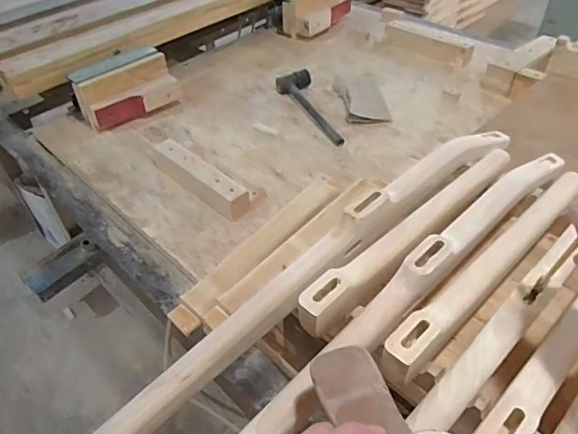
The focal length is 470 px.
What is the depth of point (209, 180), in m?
1.004
